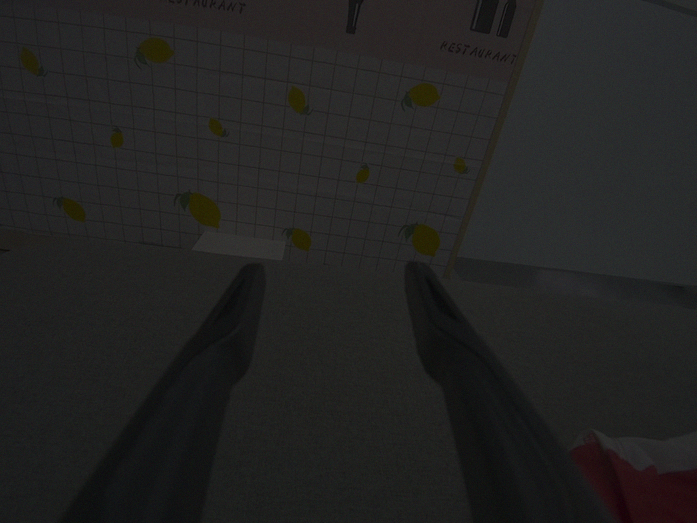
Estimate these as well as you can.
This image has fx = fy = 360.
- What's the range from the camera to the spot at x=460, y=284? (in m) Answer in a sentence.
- From the look of it, the spot at x=460, y=284 is 0.465 meters from the camera.
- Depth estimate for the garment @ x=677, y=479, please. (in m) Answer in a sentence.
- From the viewpoint of this photo, the garment @ x=677, y=479 is 0.203 meters away.
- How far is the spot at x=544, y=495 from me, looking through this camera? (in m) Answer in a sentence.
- The spot at x=544, y=495 has a depth from the camera of 0.052 meters.
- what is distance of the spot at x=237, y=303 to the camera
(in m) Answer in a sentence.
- From where the picture was taken, the spot at x=237, y=303 is about 0.086 meters away.
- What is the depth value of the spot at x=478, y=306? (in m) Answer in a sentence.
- Looking through the camera, the spot at x=478, y=306 is about 0.409 meters away.
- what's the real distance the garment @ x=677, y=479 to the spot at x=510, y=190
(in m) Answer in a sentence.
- The actual distance between the garment @ x=677, y=479 and the spot at x=510, y=190 is close to 0.998 meters.
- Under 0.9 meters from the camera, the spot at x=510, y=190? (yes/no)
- No.
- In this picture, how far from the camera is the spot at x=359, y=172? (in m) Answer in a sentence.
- From the look of it, the spot at x=359, y=172 is 0.858 meters from the camera.
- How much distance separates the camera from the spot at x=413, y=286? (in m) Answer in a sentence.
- The camera sees the spot at x=413, y=286 at a depth of 0.097 meters.
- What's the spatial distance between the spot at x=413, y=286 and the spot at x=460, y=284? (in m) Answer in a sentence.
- Between the spot at x=413, y=286 and the spot at x=460, y=284, the distance is 0.389 meters.
